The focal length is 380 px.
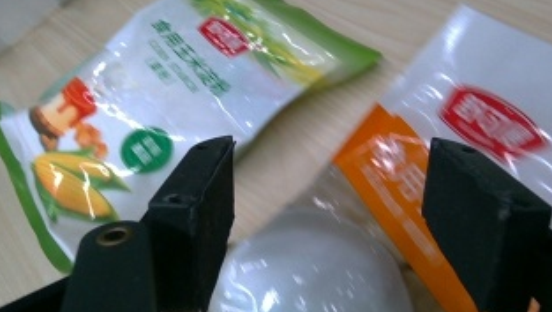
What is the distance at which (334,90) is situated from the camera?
23.5 cm

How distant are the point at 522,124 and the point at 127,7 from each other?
0.311m

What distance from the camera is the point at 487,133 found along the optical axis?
0.495 ft

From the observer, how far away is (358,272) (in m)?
0.140

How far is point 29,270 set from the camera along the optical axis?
8.95 inches

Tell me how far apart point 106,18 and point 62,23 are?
0.147 feet

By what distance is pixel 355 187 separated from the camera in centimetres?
16.2

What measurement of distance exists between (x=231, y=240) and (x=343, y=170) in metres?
0.077

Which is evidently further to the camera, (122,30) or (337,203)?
(122,30)

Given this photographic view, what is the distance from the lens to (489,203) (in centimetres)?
7.2

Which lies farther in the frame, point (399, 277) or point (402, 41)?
point (402, 41)

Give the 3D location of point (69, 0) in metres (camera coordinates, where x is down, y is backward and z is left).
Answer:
(-0.142, -0.349, 0.188)

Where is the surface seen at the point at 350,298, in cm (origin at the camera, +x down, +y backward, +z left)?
(5.0, -13.6, -2.6)

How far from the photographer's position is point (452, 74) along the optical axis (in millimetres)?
169

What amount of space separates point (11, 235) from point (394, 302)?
23.0 centimetres

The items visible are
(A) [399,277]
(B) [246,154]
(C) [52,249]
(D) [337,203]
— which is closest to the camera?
(A) [399,277]

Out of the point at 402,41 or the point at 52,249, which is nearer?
the point at 52,249

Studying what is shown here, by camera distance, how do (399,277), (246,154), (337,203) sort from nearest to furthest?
(399,277)
(337,203)
(246,154)

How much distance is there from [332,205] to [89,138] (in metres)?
0.127

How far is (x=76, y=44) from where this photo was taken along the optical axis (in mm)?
319

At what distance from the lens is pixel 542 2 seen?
0.754 ft

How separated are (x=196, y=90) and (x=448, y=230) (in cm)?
16.8

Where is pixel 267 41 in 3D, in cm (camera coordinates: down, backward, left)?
(-7.2, -23.7, 0.5)
